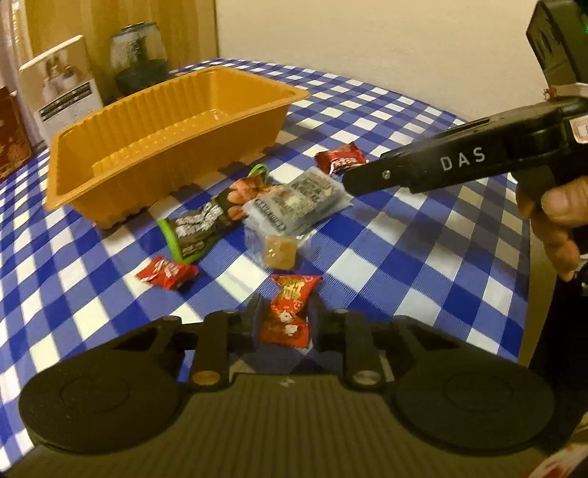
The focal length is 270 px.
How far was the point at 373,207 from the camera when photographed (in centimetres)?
23.3

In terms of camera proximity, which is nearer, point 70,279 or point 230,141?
point 70,279

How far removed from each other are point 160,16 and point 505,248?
0.810 m

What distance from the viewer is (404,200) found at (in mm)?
241

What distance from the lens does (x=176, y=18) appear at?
0.509 meters

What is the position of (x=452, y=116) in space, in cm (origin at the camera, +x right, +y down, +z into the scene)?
(30.3, -21.3, 40.3)

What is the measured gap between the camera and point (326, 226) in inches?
8.60

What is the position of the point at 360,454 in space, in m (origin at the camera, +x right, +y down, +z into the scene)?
(0.014, 0.041, 0.036)

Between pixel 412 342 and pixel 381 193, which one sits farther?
pixel 381 193

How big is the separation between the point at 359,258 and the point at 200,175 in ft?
0.575

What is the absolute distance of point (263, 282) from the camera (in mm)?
186

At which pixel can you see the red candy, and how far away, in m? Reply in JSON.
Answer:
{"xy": [288, 312], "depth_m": 0.146}

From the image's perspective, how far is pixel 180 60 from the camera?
600 mm

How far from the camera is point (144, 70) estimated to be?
0.441 metres

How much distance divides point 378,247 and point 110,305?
20.9 cm

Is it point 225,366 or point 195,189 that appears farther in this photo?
point 195,189

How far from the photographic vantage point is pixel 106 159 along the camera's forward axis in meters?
0.309

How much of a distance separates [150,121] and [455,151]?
37.9cm

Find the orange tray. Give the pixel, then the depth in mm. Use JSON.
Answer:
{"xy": [176, 121], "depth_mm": 361}
